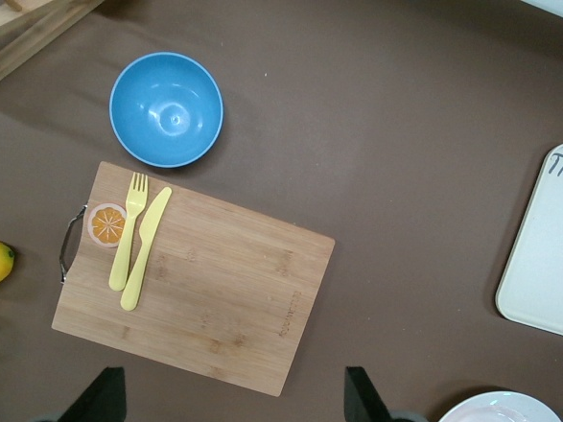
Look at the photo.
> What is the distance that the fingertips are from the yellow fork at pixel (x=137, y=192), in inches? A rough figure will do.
15 in
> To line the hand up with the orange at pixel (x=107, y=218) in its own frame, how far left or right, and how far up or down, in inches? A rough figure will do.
7 in to the left, then 2 in up
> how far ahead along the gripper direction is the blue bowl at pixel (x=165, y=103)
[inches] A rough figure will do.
13 in
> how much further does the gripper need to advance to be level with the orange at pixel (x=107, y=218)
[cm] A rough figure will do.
33 cm
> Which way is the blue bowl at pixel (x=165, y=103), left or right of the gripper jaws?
Left
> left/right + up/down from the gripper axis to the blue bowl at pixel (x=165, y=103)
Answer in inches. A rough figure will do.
4 in to the left, then 8 in up
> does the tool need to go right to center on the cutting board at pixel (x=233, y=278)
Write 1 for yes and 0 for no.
0
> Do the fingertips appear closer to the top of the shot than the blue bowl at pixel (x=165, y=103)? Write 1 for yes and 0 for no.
0
